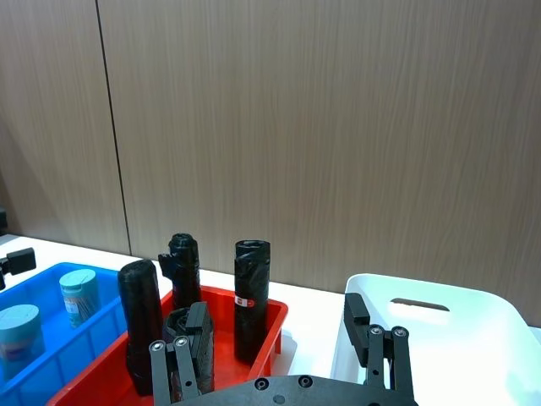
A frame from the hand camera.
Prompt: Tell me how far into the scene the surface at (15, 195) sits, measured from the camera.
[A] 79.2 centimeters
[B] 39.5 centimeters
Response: A

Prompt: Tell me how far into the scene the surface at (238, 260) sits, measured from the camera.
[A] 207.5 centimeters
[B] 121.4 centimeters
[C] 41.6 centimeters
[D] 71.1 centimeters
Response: C

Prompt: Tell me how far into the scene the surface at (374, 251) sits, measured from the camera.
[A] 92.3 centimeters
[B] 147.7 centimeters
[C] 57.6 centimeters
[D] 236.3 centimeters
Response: C

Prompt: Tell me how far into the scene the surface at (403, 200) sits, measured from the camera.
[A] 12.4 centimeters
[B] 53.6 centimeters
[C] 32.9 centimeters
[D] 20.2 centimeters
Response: B

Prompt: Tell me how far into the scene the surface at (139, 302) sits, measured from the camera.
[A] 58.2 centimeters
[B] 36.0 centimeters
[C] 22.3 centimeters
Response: B

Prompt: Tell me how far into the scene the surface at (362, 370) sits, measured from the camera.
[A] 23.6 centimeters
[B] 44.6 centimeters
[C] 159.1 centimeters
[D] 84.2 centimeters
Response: B

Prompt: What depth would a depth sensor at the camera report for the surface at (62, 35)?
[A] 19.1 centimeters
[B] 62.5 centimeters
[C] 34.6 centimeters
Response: B

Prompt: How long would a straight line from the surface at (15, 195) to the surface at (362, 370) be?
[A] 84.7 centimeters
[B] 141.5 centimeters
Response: A

